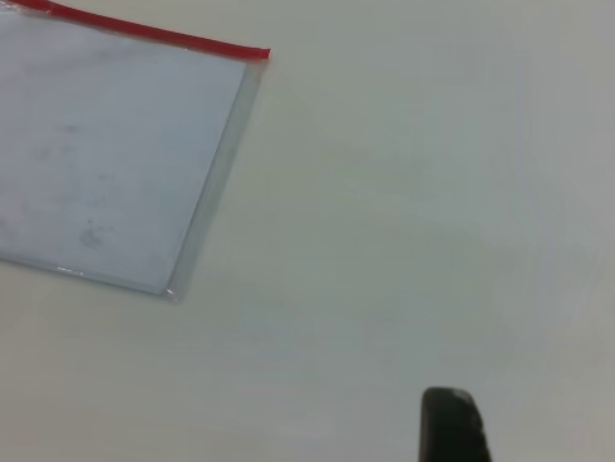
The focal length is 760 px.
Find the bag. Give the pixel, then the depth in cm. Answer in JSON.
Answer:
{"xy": [55, 138], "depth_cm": 57.3}

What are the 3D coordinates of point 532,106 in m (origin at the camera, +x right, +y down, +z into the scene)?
(0.185, -0.103, 0.630)

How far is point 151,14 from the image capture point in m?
0.65

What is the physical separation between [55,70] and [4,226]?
0.481 feet

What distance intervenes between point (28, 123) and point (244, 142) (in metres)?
0.16

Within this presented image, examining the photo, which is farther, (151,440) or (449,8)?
(449,8)

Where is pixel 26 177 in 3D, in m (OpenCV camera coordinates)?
(-0.201, -0.038, 0.553)

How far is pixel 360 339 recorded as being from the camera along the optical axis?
0.51 m

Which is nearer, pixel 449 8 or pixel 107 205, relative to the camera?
pixel 107 205

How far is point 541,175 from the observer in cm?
59.2

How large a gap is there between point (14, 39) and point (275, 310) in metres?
0.32

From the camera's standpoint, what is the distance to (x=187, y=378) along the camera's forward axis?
0.48 meters

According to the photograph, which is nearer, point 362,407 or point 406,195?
point 362,407

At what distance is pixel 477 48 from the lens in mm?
661

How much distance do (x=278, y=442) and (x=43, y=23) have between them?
1.308 feet

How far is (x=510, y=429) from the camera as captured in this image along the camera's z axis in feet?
1.58

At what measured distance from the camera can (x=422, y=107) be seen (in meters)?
0.62

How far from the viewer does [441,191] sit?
22.72 inches
